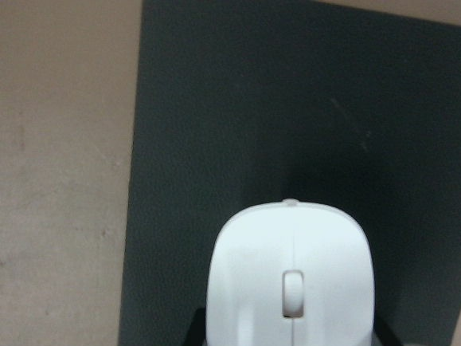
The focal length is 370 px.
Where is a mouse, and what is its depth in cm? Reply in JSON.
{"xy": [291, 295], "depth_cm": 12.3}
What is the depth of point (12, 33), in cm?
14.7
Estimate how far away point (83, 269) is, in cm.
16.8
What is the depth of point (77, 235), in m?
0.165
